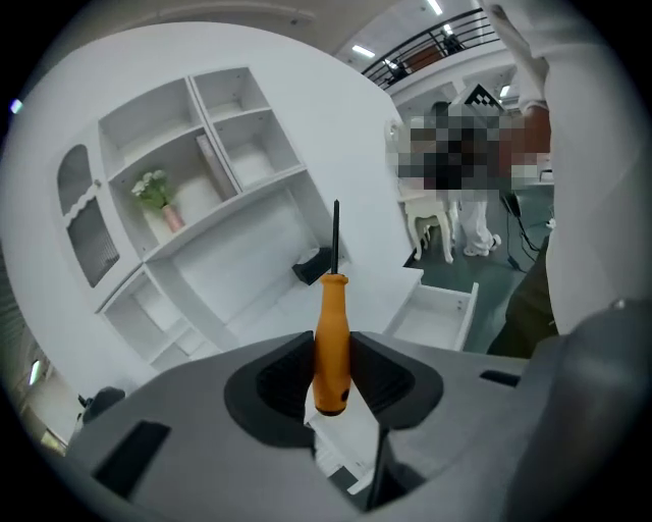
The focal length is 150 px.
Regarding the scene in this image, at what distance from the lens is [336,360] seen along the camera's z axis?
93 millimetres

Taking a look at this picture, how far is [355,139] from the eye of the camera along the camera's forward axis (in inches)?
44.74

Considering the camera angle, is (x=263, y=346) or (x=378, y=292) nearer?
(x=263, y=346)

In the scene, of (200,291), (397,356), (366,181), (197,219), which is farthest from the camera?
(366,181)

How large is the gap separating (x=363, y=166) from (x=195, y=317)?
1.495 m

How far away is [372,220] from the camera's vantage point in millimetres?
1280

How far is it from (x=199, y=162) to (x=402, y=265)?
6.157 feet

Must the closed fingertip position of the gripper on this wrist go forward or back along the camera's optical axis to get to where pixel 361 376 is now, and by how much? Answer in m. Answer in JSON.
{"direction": "back", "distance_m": 0.028}

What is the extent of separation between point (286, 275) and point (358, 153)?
45.84 inches

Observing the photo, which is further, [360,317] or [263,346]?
[360,317]

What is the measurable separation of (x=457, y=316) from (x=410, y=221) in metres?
1.382

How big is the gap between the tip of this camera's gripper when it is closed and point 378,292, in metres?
0.461

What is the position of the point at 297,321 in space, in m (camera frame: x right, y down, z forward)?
(-0.126, 0.248, 0.581)

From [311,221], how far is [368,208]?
0.626 metres

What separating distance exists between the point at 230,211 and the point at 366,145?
4.341 feet

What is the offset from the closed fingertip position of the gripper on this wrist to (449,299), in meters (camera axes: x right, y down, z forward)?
(0.402, 0.083, 0.330)

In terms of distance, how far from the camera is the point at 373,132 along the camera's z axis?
1296 millimetres

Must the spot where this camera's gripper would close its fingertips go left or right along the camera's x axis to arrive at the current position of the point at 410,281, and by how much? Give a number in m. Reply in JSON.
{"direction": "right", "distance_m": 0.273}

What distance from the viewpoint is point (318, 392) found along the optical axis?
92 mm

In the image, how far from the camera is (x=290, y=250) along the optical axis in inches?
33.89

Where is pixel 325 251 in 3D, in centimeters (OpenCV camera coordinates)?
(-2.2, -4.4, 80.9)

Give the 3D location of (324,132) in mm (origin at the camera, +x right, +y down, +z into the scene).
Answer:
(-39, -948, 949)

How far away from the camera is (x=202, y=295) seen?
1.978ft

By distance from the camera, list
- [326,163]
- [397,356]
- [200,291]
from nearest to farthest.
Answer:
[397,356]
[200,291]
[326,163]

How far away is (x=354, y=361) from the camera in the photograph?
91 mm

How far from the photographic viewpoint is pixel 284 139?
556 mm
